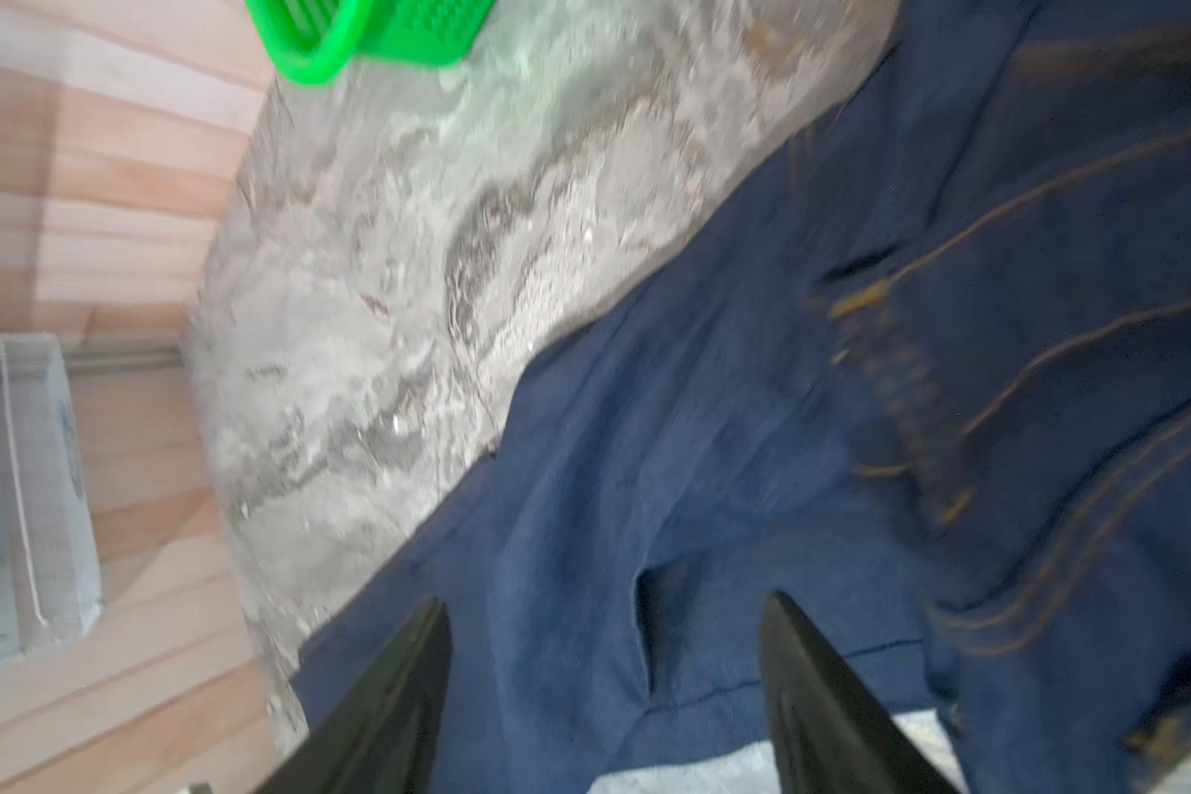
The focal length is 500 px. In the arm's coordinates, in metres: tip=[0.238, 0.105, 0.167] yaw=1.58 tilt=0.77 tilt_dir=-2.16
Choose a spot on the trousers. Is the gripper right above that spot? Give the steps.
Trousers: pixel (692, 440)
Where the gripper would land: (774, 478)
Error right in the picture: about -0.028 m
Error up in the picture: about 0.009 m
Picture right, in the arm's axes = (cos(yaw), sin(yaw)) = (cos(1.58), sin(1.58)) = (-0.009, 1.000)
Picture up, in the arm's axes = (-sin(yaw), cos(yaw)) = (-1.000, -0.009)
Move = error right * picture right + error up * picture up = -0.028 * (-0.009, 1.000) + 0.009 * (-1.000, -0.009) = (-0.009, -0.028) m
New position = tip + move = (0.238, 0.105) + (-0.009, -0.028) = (0.229, 0.077) m
Distance to move = sqrt((-0.009)^2 + (-0.028)^2) = 0.029 m
Lined up (within 0.02 m)? 0.029 >= 0.02, so no
